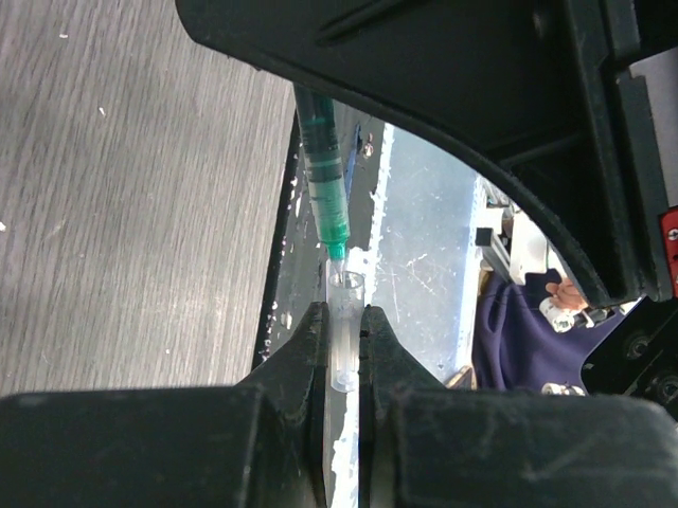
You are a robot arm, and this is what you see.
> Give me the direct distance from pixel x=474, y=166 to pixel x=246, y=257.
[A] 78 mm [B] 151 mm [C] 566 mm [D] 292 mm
[B] 151 mm
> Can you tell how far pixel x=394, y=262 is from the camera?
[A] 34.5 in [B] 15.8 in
[B] 15.8 in
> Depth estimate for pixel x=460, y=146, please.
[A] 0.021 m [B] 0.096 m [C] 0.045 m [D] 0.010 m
[B] 0.096 m
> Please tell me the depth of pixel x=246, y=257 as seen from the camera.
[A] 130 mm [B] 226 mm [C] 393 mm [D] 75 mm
[B] 226 mm
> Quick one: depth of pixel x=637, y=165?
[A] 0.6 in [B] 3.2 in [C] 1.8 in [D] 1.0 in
[B] 3.2 in
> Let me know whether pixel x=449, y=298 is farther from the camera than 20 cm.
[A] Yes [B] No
[A] Yes
